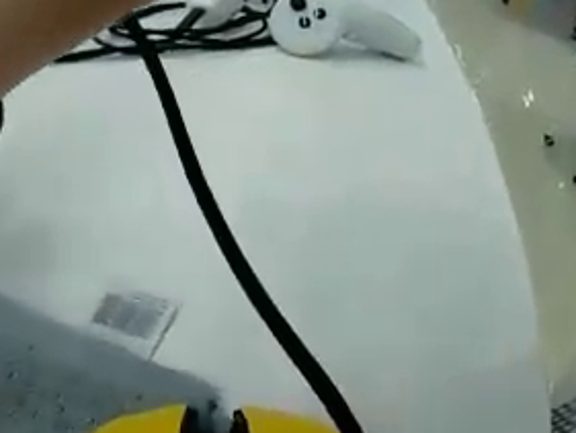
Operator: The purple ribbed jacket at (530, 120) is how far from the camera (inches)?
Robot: No purple ribbed jacket in this image
Operator: Please tell me the depth of the white table at (369, 185) as seen from the camera. (in inches)
Robot: 8.8in
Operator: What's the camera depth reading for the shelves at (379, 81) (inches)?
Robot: Not visible
